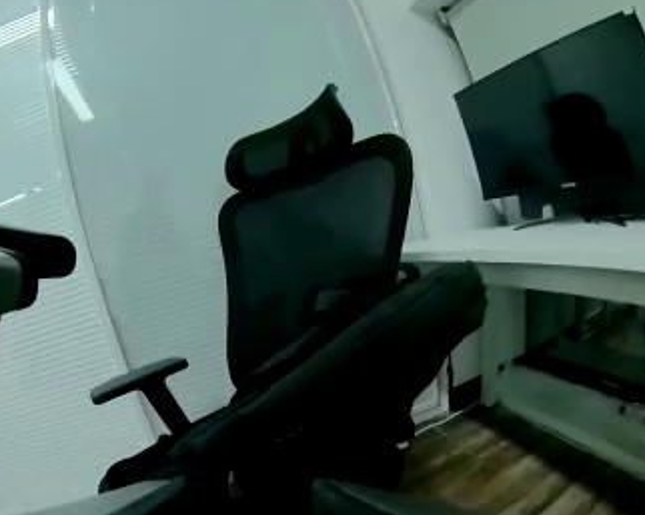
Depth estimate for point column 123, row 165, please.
about 82.2 cm
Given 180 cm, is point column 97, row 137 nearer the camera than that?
yes
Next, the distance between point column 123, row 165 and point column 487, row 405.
about 173.7 cm
